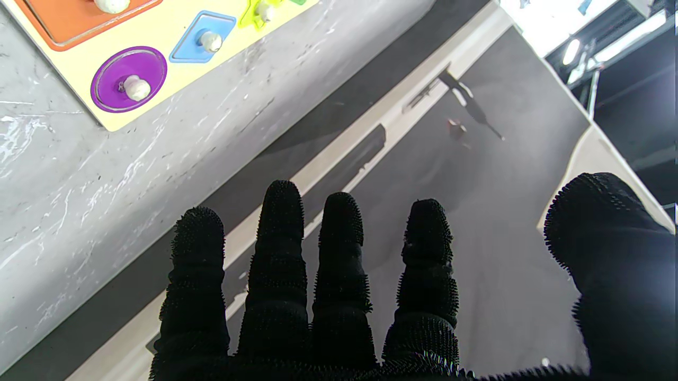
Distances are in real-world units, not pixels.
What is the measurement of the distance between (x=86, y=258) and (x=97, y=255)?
1.6 centimetres

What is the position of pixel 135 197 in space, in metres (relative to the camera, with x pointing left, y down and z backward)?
(0.206, 0.003, -0.298)

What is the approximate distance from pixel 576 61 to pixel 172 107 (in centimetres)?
446.0

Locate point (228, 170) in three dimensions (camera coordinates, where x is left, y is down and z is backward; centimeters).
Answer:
(17.3, -3.9, -47.2)

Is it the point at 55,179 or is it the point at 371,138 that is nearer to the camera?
the point at 55,179

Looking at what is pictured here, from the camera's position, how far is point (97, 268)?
13.75 inches

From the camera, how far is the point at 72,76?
146 millimetres

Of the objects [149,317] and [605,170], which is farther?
[605,170]

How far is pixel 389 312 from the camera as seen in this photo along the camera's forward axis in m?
0.570

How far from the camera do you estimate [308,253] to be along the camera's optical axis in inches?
21.17

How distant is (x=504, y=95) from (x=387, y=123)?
0.431 meters

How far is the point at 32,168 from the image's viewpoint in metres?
0.171

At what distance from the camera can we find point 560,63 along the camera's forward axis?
10.811ft

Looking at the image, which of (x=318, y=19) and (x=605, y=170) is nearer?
(x=318, y=19)

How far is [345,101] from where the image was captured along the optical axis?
0.644 metres

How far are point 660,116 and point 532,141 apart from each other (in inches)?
139.49

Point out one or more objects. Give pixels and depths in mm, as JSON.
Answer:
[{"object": "seated purple circle", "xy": [128, 79], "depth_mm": 174}]

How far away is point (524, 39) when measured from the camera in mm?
946
